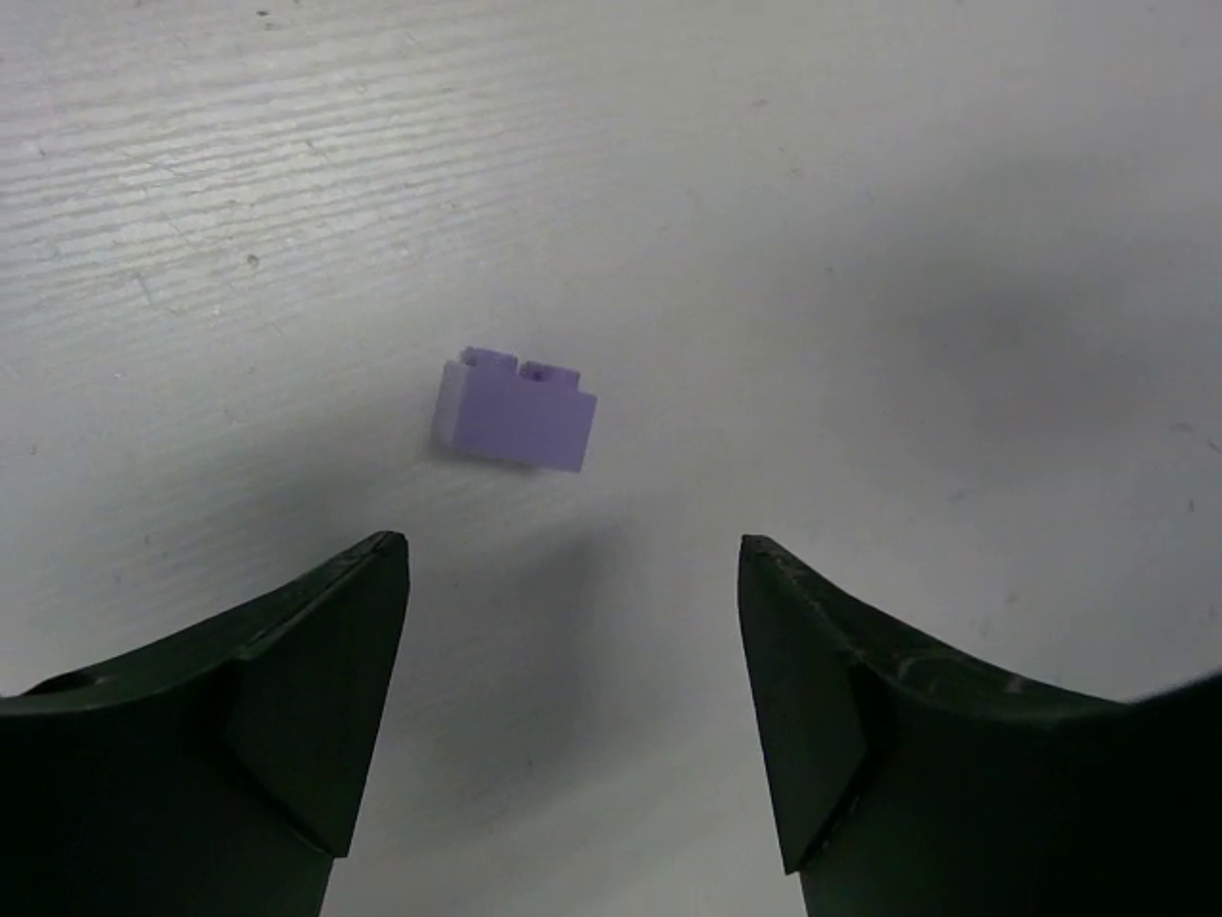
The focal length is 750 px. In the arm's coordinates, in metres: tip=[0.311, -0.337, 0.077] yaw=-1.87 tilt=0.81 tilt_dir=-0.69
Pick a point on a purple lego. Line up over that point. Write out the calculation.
Purple lego: at (527, 415)
Where the gripper would land: (494, 495)
Error right in the picture ≈ 0.001 m
Error up in the picture ≈ 0.024 m
Picture right, in the arm's axes = (cos(yaw), sin(yaw)) = (cos(-1.87), sin(-1.87)) = (-0.295, -0.956)
Picture up, in the arm's axes = (-sin(yaw), cos(yaw)) = (0.956, -0.295)
Move = error right * picture right + error up * picture up = 0.001 * (-0.295, -0.956) + 0.024 * (0.956, -0.295) = (0.023, -0.008) m
Goal = tip + move = (0.311, -0.337) + (0.023, -0.008) = (0.334, -0.345) m
Distance to move = sqrt(0.023^2 + (-0.008)^2) = 0.024 m
Lined up already (within 0.02 m)? 0.024 >= 0.02, so no
